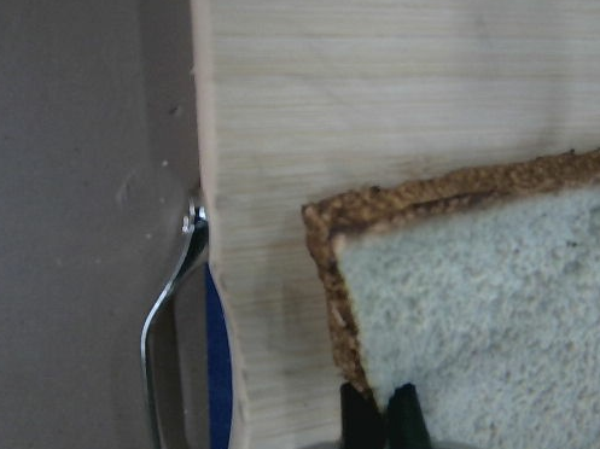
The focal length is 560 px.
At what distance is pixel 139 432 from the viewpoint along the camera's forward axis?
0.162 m

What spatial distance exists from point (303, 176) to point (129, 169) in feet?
0.133

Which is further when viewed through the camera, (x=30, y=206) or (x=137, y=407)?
(x=137, y=407)

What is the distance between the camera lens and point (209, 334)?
0.507ft

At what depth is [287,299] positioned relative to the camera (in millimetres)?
139

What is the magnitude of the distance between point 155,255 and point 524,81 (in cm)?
10.0

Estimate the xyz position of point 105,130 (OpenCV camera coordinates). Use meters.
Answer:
(-0.043, -0.021, 0.128)

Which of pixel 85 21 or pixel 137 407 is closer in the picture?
pixel 85 21

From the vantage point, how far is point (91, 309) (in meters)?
0.144

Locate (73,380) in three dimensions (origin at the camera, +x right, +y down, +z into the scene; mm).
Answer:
(-59, 41, 150)

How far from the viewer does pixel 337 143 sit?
0.415ft

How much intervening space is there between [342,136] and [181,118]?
37 mm

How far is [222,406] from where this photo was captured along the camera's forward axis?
0.540 ft

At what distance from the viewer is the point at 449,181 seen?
132 mm

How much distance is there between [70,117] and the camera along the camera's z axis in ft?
0.411

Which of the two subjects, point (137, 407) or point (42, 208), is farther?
point (137, 407)

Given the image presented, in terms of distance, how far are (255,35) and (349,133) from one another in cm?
2.9

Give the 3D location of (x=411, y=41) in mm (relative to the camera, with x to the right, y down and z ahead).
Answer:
(24, -40, 122)

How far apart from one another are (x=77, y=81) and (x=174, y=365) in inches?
3.05

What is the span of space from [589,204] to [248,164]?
8.4cm

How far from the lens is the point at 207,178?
0.412ft
